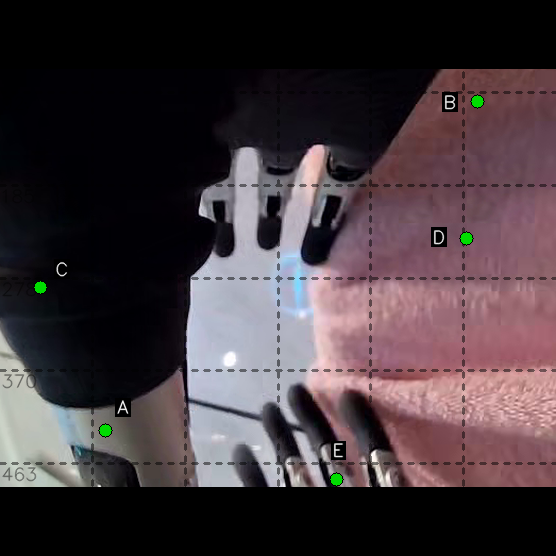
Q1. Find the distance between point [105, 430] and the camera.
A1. ~70 mm

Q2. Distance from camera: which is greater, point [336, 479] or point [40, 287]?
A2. point [336, 479]

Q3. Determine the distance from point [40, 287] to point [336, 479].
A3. ~134 mm

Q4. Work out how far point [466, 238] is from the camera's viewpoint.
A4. ~132 mm

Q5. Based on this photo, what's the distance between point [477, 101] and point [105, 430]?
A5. ~158 mm

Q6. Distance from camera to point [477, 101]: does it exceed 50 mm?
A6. yes

